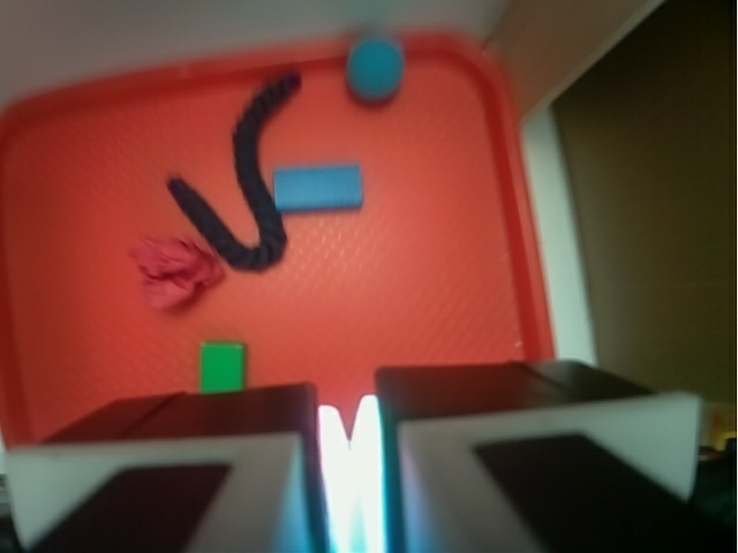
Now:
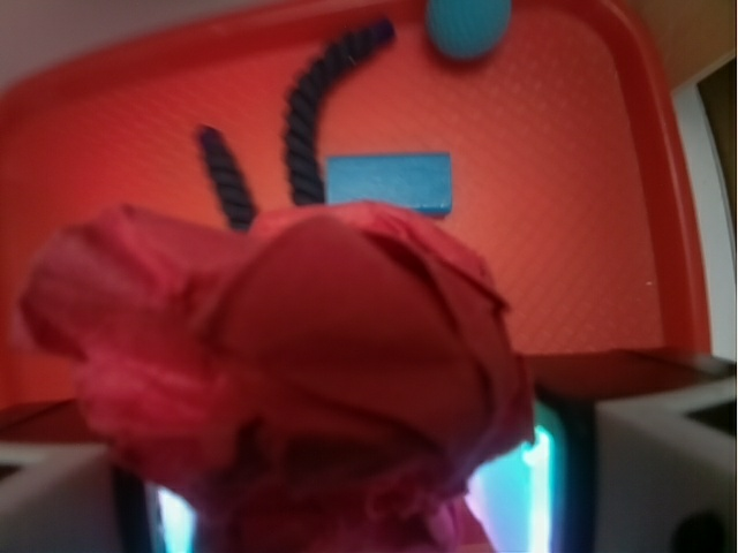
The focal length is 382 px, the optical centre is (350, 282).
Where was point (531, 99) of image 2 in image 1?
[419, 130]
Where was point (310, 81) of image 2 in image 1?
[259, 111]
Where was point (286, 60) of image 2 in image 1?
[241, 95]
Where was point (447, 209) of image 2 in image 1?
[359, 204]
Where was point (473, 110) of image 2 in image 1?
[378, 136]
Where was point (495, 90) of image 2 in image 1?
[394, 123]
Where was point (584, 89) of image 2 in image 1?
[457, 122]
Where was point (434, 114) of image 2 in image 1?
[350, 139]
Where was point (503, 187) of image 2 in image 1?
[399, 192]
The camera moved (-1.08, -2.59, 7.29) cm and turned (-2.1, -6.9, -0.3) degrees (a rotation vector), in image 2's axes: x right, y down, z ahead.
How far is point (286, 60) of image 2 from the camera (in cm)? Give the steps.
Same point in image 1: (241, 95)
Lens distortion: small
With the camera's turn undone = (241, 95) rotated by (2.1, 6.9, 0.3) degrees = (289, 82)
Disparity in y = 82 - 60 = 22 px
Pixels from centre = 82 - 282 = -200 px
Depth = (focal length * move down - pixels from centre * move ahead) / disparity = (382 * (-2.59) - (-200) * 7.29) / 22 = (-989.38 - (-1458)) / 22 = 468.62 / 22 = 21.3 cm
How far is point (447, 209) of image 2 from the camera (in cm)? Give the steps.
Same point in image 1: (359, 204)
Lens distortion: small
With the camera's turn undone = (359, 204) rotated by (2.1, 6.9, 0.3) degrees = (406, 189)
Disparity in x = 406 - 447 = -41 px
Pixels from centre = 406 - 350 = 56 px
Depth = (focal length * move right - pixels from centre * move ahead) / disparity = (382 * (-1.08) - 56 * 7.29) / (-41) = (-412.56 - 408.24) / (-41) = -820.8 / (-41) = 20.0 cm
